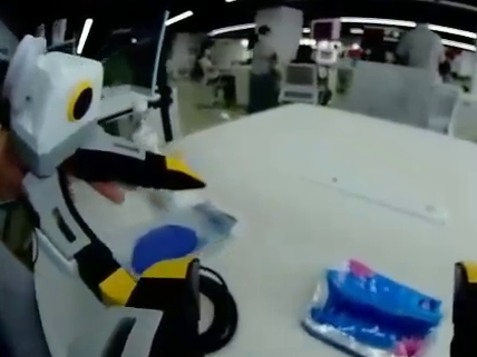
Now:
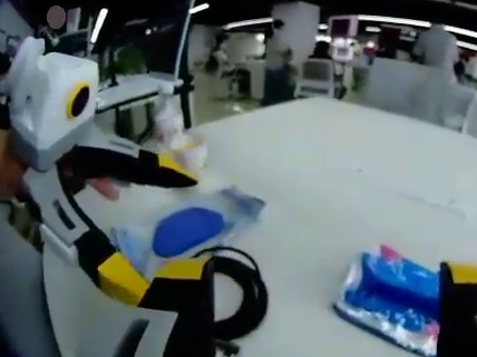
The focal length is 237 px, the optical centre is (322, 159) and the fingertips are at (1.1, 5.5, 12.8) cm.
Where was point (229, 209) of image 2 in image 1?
[201, 226]
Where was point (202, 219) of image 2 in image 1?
[176, 236]
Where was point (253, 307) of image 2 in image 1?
[224, 324]
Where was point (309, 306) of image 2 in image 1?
[278, 322]
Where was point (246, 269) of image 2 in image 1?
[217, 287]
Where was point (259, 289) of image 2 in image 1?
[229, 306]
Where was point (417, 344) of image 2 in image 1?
out of view
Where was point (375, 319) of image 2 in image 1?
[342, 336]
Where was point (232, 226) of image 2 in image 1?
[204, 243]
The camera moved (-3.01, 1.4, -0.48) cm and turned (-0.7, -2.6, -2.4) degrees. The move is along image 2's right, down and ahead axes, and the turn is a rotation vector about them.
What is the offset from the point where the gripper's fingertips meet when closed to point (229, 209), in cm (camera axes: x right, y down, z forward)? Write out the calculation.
Same point in image 1: (201, 226)
Lens distortion: too large to triangulate
Depth ~ 31.8 cm
Right of the camera ~ -13.5 cm
Down from the camera ~ 7.3 cm
From the fingertips = (right, down, depth) - fingertips = (-13.5, 7.3, 31.8) - (1.1, 5.5, 12.8) = (-14.6, 1.8, 19.0) cm
Between the fingers? no
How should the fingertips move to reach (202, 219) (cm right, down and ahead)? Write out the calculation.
Same point in image 1: (176, 236)
Lens distortion: too large to triangulate
Depth ~ 28.9 cm
Right of the camera ~ -16.6 cm
Down from the camera ~ 8.4 cm
From the fingertips = (right, down, depth) - fingertips = (-16.6, 8.4, 28.9) - (1.1, 5.5, 12.8) = (-17.7, 2.9, 16.1) cm
Between the fingers? no
